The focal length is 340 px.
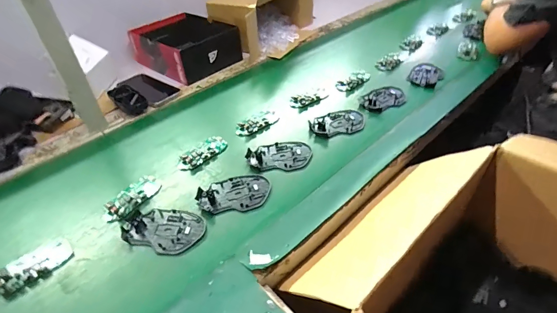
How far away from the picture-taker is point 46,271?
0.46 metres

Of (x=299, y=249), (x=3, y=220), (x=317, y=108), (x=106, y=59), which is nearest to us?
(x=299, y=249)

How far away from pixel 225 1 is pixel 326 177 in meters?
0.62

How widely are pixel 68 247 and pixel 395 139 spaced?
54.9cm

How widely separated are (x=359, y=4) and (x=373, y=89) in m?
0.62

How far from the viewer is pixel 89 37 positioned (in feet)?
3.21

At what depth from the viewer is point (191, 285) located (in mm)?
427

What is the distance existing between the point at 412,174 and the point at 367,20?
730 millimetres

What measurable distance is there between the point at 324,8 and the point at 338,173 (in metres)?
0.84

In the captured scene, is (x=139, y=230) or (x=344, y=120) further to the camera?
(x=344, y=120)

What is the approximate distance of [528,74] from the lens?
835mm

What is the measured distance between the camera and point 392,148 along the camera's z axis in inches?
23.21

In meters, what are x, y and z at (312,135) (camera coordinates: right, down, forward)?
(0.066, -0.041, 0.659)

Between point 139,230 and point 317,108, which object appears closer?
point 139,230

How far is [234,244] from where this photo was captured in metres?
0.47

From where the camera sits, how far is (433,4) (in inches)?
49.97

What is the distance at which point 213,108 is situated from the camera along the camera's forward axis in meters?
0.76

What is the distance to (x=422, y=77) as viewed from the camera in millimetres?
788

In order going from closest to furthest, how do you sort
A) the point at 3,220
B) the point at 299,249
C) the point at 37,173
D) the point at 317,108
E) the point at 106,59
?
the point at 299,249 < the point at 3,220 < the point at 37,173 < the point at 317,108 < the point at 106,59

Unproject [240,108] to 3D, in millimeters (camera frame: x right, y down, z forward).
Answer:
(-87, -110, 779)

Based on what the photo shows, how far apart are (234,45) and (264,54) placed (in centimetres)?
9.3

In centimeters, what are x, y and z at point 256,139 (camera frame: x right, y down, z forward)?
(-4.2, -3.3, 65.1)
